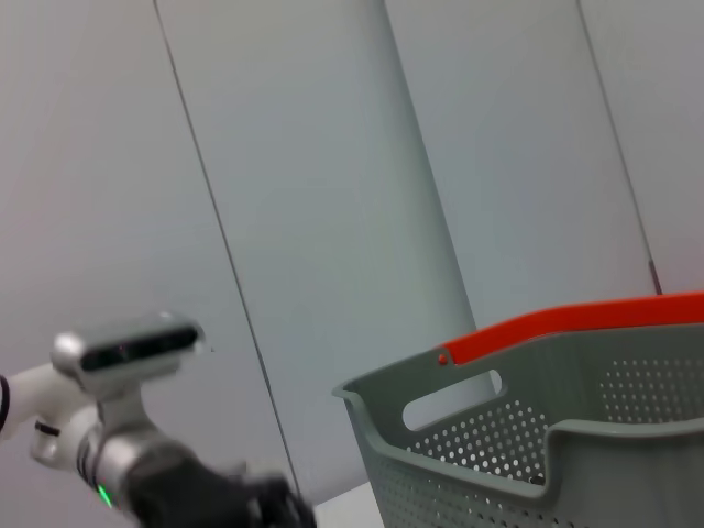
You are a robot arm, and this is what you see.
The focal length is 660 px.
How far from the camera would you say the point at (77, 101) is? In m, please. Reply in plain English.
Somewhere near 0.833 m.
Of the point at (362, 131) and the point at (634, 210), which sits deeper in the scene? Reply in plain English.
The point at (362, 131) is the more distant one.
quick q: the point at (490, 119) farther from cam than the point at (342, 128)? Yes or no?
No
Camera-to-point at (369, 25) range? In m, please. Reply in plain English.
1.002 m from the camera.
Give me the depth of the point at (430, 185). In m, please. Reply in plain English.
Somewhere near 1.014 m.
